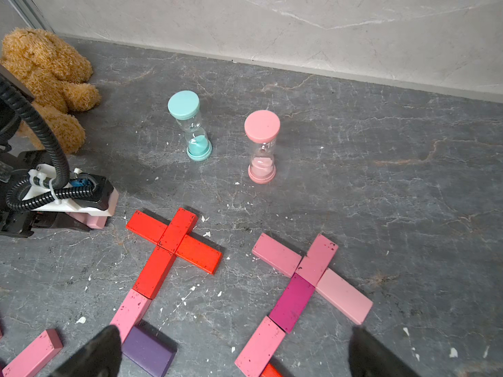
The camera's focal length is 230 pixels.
Question: I need to line up with the pink block near (27, 364). How far sideways, in meters? Just the number. Count right as positive.
Answer: -0.259

Question: I'm teleoperating. How do I nudge the gripper in its own frame to get to the pink hourglass timer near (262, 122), in meters? Just the number. Use signs: + is right and down and forward.
Answer: +0.028, -0.047, +0.236

Question: Tell me how far the end effector's fingertips are from the red block near (150, 280). (Unit: meters) Just the number.
Answer: 0.242

Question: Could you estimate how far the pink block near (27, 364) is from the camera, in meters? Just the number.
Answer: 0.282

